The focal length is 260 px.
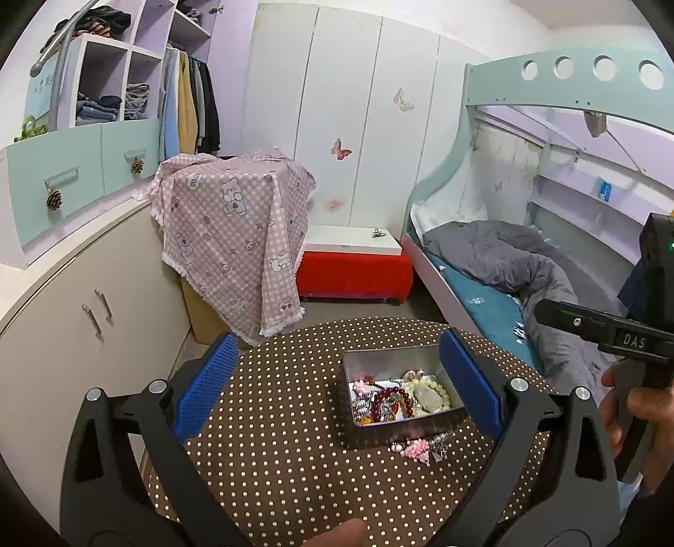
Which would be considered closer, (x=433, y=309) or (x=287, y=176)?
(x=287, y=176)

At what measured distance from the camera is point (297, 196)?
1244mm

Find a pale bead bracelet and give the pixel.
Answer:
(430, 396)

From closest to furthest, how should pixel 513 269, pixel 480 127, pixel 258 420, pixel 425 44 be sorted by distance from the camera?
pixel 258 420, pixel 513 269, pixel 425 44, pixel 480 127

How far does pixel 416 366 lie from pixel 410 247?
1.383 meters

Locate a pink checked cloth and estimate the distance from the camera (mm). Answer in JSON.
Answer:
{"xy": [236, 227], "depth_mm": 866}

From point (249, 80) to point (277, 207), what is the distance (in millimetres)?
993

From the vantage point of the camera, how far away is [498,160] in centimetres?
154.8

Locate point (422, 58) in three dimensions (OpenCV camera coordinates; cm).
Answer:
(52.8, -126.7, 120.3)

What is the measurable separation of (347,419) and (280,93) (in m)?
1.568

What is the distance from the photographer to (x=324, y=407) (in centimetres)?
26.8

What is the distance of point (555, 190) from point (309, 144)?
185.1 centimetres

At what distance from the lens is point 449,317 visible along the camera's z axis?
3.637 feet

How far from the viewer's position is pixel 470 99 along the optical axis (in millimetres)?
1268

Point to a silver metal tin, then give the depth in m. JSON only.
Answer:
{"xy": [381, 364], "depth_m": 0.288}

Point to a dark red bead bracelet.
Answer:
[390, 398]

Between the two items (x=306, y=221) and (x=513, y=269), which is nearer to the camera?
(x=513, y=269)

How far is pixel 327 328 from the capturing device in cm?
39.1

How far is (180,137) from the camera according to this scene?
866mm

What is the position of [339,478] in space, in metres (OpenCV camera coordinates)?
(0.002, 0.215, 0.189)

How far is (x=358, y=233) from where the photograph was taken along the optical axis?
1610mm

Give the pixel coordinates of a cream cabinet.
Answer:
[63,320]

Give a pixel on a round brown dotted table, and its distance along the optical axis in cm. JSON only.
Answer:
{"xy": [274, 455], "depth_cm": 20.4}
